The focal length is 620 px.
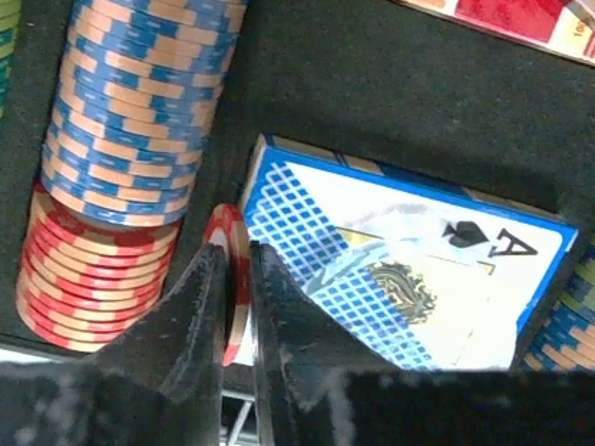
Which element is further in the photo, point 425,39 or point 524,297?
point 524,297

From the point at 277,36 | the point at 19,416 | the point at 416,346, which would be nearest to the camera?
the point at 19,416

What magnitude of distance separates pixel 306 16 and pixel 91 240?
2.97 inches

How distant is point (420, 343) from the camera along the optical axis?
179mm

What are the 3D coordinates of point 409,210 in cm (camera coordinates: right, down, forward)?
(2.9, -0.4, 16.5)

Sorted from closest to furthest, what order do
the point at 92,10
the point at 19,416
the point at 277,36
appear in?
the point at 19,416 < the point at 92,10 < the point at 277,36

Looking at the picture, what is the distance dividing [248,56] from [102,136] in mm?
41

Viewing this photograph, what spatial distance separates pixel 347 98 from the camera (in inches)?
6.23

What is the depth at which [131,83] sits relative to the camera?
0.430 feet

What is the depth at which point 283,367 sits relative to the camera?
7.7cm

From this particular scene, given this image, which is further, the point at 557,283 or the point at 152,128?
the point at 557,283

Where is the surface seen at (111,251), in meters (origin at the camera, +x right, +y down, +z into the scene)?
(-0.046, 0.007, 0.149)

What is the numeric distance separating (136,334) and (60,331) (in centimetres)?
8.0

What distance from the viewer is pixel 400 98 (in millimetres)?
160

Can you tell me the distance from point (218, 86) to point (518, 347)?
125mm

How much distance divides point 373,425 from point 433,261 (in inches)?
5.47

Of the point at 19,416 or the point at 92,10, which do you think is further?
the point at 92,10

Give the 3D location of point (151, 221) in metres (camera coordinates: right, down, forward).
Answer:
(-0.036, 0.000, 0.149)

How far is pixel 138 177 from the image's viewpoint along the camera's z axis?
14.1cm

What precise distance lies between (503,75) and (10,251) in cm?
13.9

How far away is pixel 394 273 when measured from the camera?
168 millimetres

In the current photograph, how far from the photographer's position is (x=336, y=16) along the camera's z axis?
14.9 centimetres

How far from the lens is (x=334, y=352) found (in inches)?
3.31
